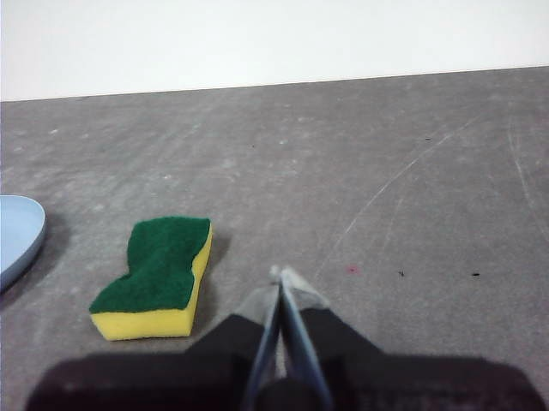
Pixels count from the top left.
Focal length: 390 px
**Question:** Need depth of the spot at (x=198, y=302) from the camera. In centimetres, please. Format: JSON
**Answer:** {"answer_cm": 29.4}

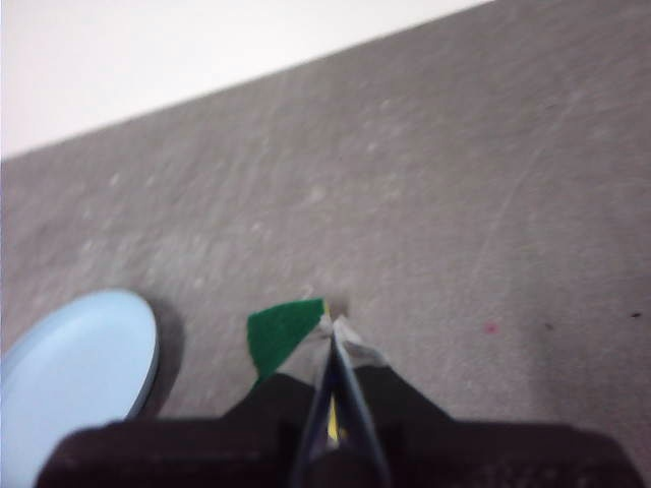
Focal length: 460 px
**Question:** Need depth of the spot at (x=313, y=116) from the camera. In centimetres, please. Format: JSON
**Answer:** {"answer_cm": 61.0}

